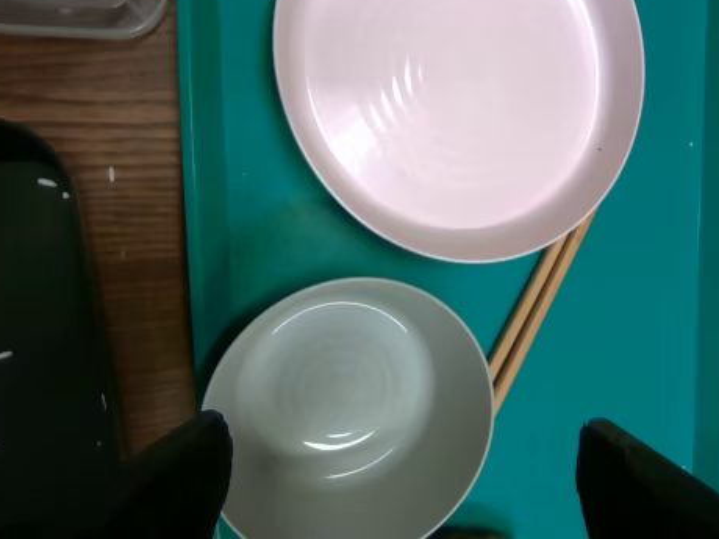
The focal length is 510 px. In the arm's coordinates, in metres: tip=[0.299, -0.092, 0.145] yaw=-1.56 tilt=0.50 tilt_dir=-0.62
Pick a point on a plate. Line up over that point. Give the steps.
Plate: pixel (461, 78)
Where the gripper would land: (307, 314)
Offset right in the picture ≈ 0.075 m
Offset up in the picture ≈ 0.113 m
Picture right, in the arm's axes = (cos(yaw), sin(yaw)) = (cos(-1.56), sin(-1.56)) = (0.011, -1.000)
Picture up, in the arm's axes = (-sin(yaw), cos(yaw)) = (1.000, 0.011)
Move = offset right × picture right + offset up × picture up = 0.075 × (0.011, -1.000) + 0.113 × (1.000, 0.011) = (0.114, -0.074) m
Goal = tip + move = (0.299, -0.092) + (0.114, -0.074) = (0.413, -0.166) m
Distance to move = √(0.114² + (-0.074)²) = 0.136 m
Lined up before the move (within 0.02 m)? 0.136 ≥ 0.02, so no
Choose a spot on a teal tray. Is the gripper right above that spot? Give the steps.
Teal tray: pixel (632, 356)
Where the gripper would land: (307, 314)
Offset right in the picture ≈ 0.191 m
Offset up in the picture ≈ -0.034 m
Picture right, in the arm's axes = (cos(yaw), sin(yaw)) = (cos(-1.56), sin(-1.56)) = (0.011, -1.000)
Picture up, in the arm's axes = (-sin(yaw), cos(yaw)) = (1.000, 0.011)
Move = offset right × picture right + offset up × picture up = 0.191 × (0.011, -1.000) + (-0.034) × (1.000, 0.011) = (-0.032, -0.191) m
Goal = tip + move = (0.299, -0.092) + (-0.032, -0.191) = (0.267, -0.283) m
Distance to move = √((-0.032)² + (-0.191)²) = 0.194 m
Lined up (within 0.02 m)? 0.194 ≥ 0.02, so no
